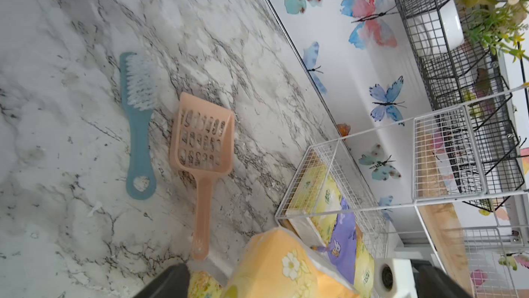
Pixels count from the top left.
Q: Across and up/down, how far is the blue brush at (135, 69) from where the TCP is pointing? (in centimeters)
A: Roughly 19.6 centimeters left and 1.9 centimeters up.
Q: Along the gripper's pointing direction, how far is the fingertip plane from the blue brush at (135, 69)? (in centimeters)
A: Around 23.6 centimeters to go.
